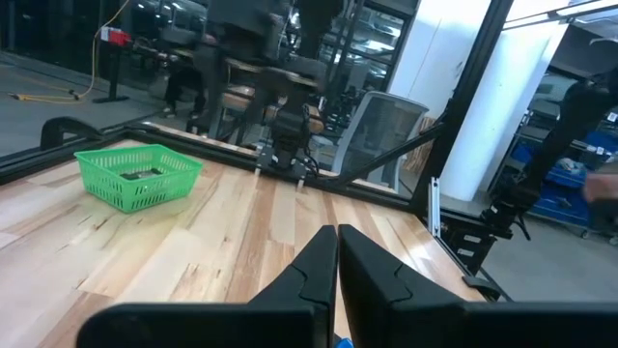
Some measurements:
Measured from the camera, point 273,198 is 64 cm away.
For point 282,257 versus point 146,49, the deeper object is point 146,49.
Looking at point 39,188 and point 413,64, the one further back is point 413,64.
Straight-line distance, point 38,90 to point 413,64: 425 cm.
